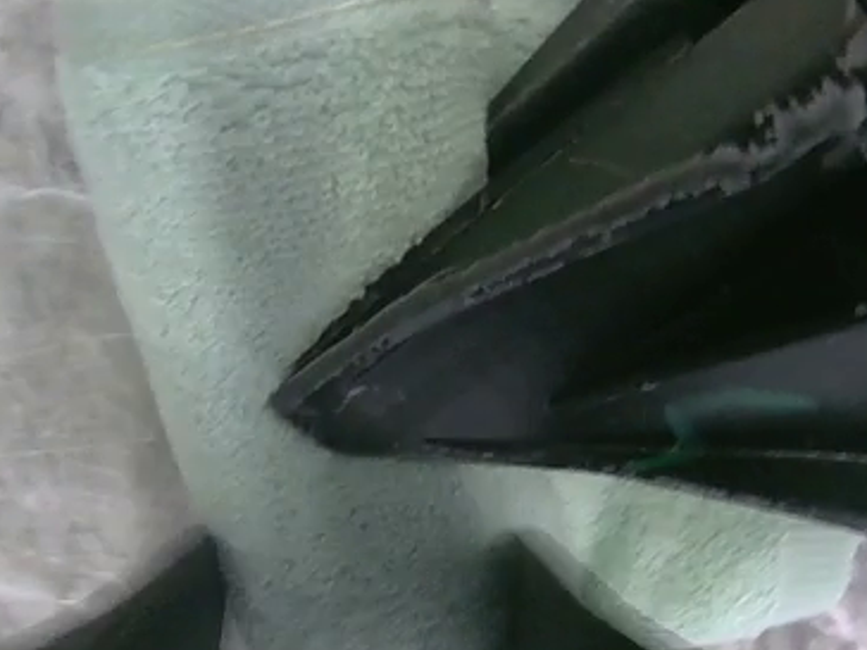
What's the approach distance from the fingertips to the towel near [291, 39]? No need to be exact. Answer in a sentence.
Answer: The remaining forward travel before the fingers are even with the towel near [291, 39] is 2 centimeters.
